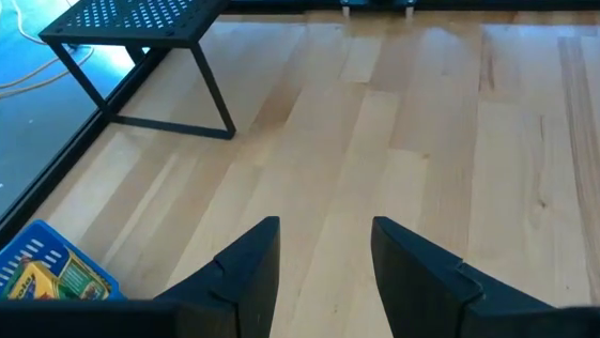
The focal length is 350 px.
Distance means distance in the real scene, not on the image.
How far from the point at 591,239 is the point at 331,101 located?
321mm

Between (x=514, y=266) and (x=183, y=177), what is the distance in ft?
1.24

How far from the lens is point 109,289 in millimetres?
311

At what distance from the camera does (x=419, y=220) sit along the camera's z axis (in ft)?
1.16

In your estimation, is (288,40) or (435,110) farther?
(288,40)

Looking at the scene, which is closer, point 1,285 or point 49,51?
point 1,285

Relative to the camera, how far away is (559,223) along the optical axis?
0.33 m

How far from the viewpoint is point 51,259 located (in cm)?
35.9

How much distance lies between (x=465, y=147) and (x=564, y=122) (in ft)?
0.38

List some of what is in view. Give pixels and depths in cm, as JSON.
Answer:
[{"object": "crayon box", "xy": [44, 276], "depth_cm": 33.6}]

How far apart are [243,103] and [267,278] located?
1.501 feet

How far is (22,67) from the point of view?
2.46 m

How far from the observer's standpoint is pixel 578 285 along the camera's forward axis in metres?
0.29

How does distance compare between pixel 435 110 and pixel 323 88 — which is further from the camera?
pixel 323 88

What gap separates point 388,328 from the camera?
298mm

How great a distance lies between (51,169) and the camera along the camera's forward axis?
18.57 inches

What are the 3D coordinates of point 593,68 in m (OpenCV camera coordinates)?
(0.368, -0.126, 0.440)

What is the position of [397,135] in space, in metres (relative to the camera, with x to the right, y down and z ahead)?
(0.119, -0.041, 0.427)
